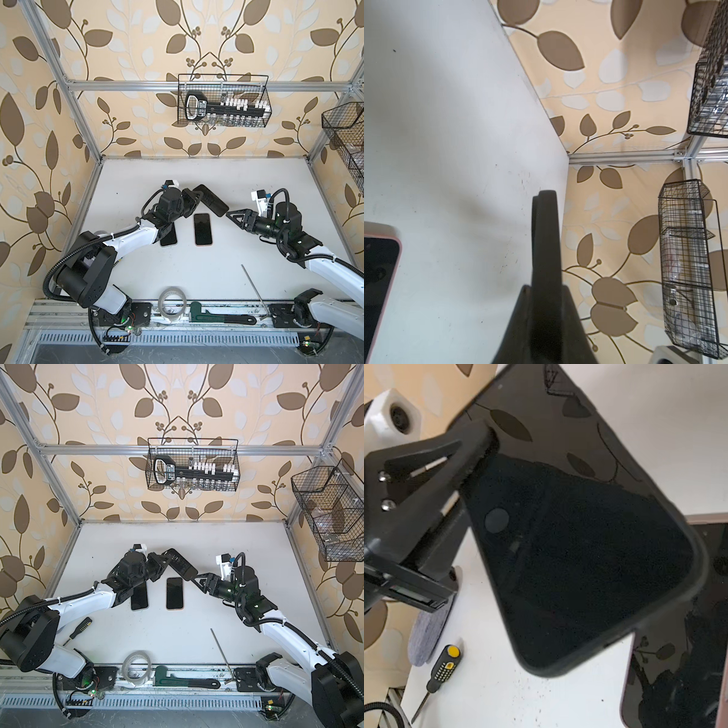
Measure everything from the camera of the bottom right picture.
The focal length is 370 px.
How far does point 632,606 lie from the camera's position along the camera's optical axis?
0.124 m

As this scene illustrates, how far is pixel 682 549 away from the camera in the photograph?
0.402ft

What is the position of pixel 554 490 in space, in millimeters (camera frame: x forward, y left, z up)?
(156, -3, 21)

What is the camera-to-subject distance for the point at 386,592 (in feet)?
0.660

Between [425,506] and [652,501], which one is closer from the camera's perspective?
[652,501]

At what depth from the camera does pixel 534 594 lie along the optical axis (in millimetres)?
143

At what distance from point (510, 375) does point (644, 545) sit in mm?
122

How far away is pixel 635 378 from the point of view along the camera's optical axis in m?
0.404

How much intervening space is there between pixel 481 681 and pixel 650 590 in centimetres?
39.8

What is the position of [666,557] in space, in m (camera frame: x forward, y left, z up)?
(0.124, -0.037, -0.003)

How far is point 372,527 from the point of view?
0.578 feet

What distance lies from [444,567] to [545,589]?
86mm

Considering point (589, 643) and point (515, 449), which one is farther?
point (515, 449)

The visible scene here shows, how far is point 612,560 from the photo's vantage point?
0.434 feet

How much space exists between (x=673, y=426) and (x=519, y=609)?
263 millimetres

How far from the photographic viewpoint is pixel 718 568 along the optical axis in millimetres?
266

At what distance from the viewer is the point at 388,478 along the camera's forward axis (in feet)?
0.643

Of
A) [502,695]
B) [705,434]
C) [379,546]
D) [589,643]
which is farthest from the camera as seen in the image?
[502,695]

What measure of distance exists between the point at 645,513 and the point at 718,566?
0.156 metres

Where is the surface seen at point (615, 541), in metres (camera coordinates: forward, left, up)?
(0.134, -0.023, 0.002)

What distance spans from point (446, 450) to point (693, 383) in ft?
0.799

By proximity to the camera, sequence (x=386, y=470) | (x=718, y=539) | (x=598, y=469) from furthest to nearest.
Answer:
(x=718, y=539) → (x=386, y=470) → (x=598, y=469)

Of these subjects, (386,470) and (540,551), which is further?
(386,470)
